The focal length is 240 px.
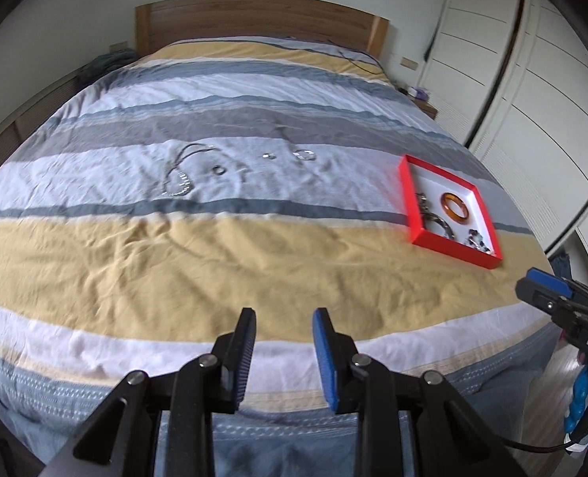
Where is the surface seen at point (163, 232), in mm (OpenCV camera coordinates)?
(-165, -9, 277)

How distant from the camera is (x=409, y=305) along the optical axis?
10.75 inches

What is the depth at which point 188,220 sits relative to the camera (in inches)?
11.53

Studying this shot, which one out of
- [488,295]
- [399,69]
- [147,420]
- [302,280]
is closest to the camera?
[147,420]

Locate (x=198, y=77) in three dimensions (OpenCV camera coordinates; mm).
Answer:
(-359, -633, 737)

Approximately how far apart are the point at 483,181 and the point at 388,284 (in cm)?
58.3

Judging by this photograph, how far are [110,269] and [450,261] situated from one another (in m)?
0.48

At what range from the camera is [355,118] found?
613 millimetres

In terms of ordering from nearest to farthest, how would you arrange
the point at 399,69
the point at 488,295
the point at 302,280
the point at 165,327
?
the point at 165,327
the point at 302,280
the point at 488,295
the point at 399,69

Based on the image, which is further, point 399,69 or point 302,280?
point 399,69

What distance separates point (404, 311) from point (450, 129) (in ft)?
6.01

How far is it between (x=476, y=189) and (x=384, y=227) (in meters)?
0.31

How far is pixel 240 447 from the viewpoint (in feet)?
0.45

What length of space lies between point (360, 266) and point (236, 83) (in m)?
0.74

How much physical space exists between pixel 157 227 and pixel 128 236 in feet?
0.14

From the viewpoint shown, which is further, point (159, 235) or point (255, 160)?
point (255, 160)

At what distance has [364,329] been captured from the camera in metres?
0.25

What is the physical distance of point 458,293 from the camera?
0.29m

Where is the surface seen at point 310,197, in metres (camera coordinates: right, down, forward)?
(0.025, -0.061, 0.358)

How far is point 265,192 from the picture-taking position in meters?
0.35

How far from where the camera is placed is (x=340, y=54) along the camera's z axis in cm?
120.8

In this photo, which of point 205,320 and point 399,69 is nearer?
point 205,320

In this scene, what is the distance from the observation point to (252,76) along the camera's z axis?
0.77 metres
